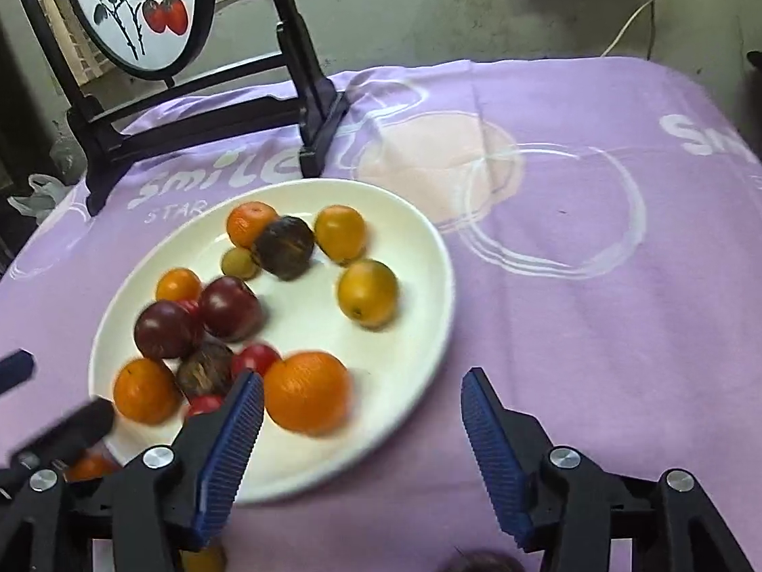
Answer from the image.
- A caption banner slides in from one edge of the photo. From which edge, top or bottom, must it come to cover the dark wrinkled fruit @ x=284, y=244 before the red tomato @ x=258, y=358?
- top
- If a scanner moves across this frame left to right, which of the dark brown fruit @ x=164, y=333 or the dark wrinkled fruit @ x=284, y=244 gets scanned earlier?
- the dark brown fruit
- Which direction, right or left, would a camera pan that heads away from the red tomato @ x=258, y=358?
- right
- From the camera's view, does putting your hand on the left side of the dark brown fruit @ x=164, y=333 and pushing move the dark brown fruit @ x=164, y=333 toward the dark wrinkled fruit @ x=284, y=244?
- yes
